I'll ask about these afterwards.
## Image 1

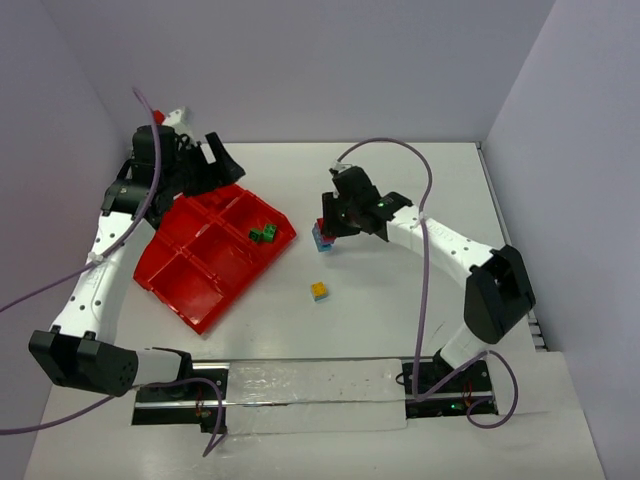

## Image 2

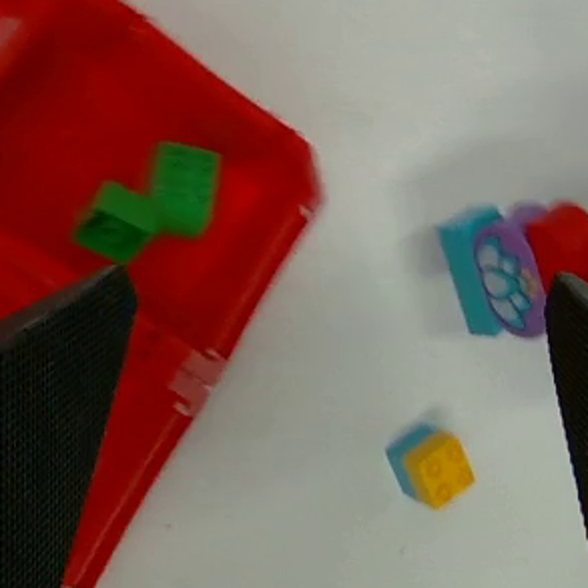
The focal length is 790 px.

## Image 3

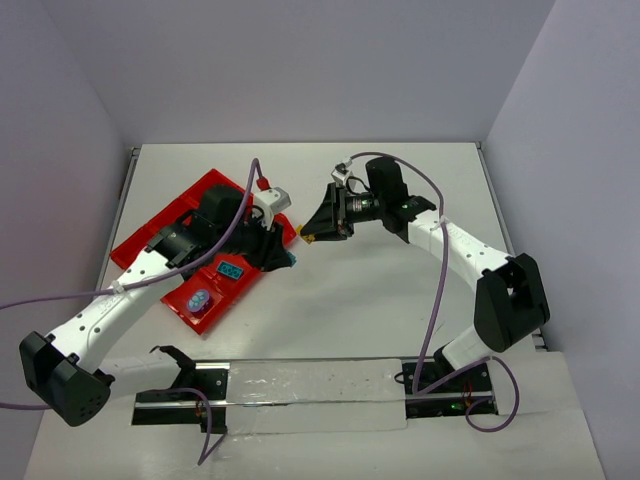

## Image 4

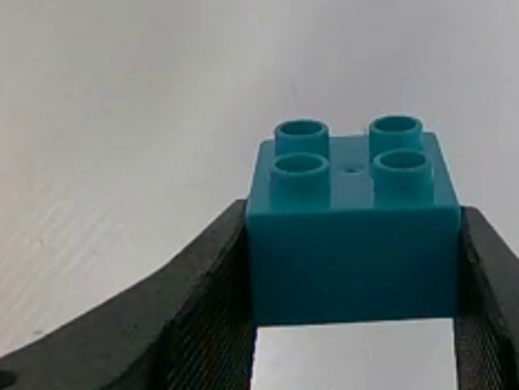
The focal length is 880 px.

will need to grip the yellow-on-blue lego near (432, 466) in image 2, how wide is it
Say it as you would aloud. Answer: Forty-seven millimetres.
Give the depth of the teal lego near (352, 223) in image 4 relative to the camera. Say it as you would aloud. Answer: One hundred twenty-five millimetres.
